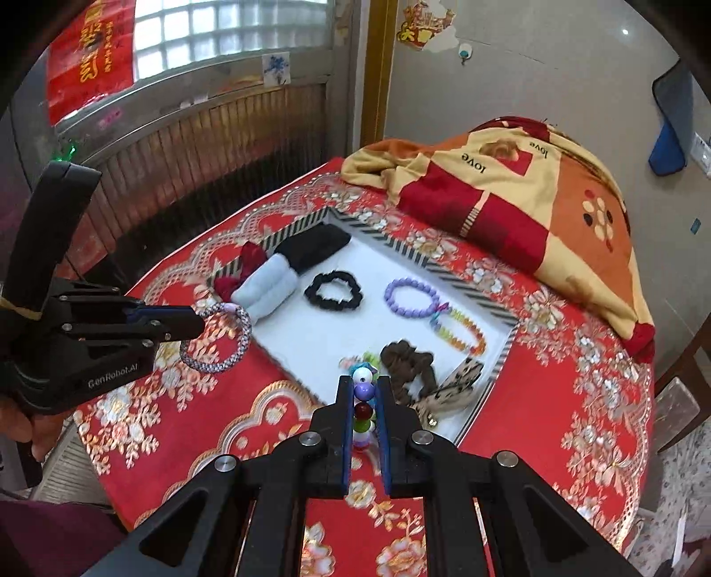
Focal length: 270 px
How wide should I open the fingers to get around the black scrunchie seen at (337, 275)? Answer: roughly 6.7 cm
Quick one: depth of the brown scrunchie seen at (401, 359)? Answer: I'd estimate 27.8 cm.
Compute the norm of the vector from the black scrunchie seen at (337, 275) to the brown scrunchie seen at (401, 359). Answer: It comes to 13.7 cm.
